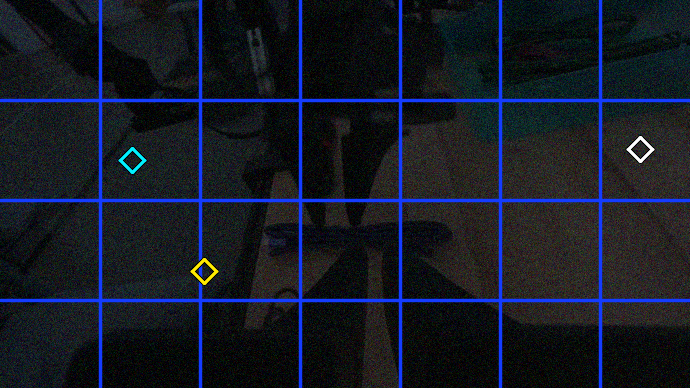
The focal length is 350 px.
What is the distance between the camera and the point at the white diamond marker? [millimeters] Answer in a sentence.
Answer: The z-distance from the camera to the point at the white diamond marker is 310 millimetres.
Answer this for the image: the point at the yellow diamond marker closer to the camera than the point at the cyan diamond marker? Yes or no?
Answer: Yes.
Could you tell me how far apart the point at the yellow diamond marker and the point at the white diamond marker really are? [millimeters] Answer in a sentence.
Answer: Taking depth into account, the point at the yellow diamond marker and the point at the white diamond marker are 1385 millimetres apart.
